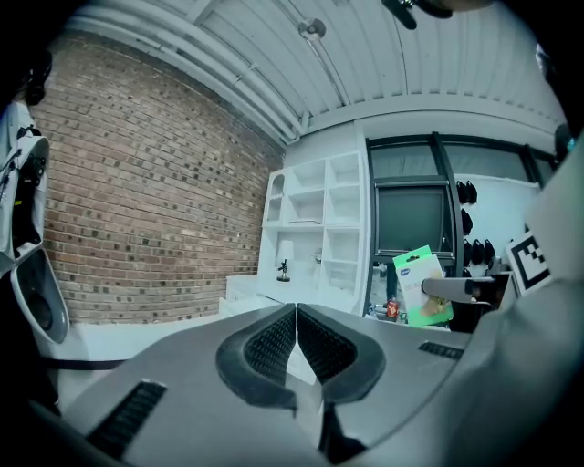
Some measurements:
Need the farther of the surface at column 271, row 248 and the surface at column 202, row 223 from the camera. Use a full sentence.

Of the surface at column 271, row 248 and the surface at column 202, row 223, the camera is farther from the surface at column 271, row 248.

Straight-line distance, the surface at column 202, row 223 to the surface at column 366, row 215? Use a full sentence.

The direct distance between the surface at column 202, row 223 and the surface at column 366, row 215 works out to 138.9 centimeters.

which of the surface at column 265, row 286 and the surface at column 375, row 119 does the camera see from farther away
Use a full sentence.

Measured from the camera, the farther of the surface at column 265, row 286 and the surface at column 375, row 119 is the surface at column 375, row 119.

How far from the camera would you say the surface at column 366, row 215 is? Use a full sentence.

The estimated depth of the surface at column 366, row 215 from the camera is 106.5 centimeters.

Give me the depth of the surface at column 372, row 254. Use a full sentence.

The surface at column 372, row 254 sits 132.6 centimeters from the camera.

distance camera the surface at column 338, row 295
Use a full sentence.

The surface at column 338, row 295 has a depth from the camera of 93.7 centimeters.

